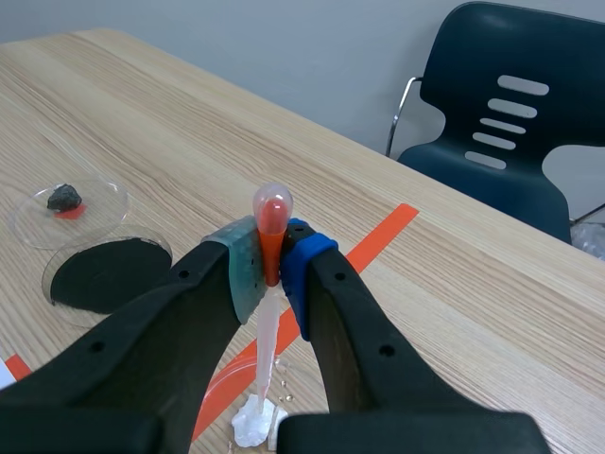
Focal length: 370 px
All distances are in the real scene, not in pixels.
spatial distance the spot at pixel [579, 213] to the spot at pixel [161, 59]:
113.9 centimeters
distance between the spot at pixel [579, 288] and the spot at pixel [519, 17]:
72.5 centimeters
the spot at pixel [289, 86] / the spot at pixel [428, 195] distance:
78.0 centimeters
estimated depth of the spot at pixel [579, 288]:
31.9 centimeters
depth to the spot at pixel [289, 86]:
106.2 centimeters
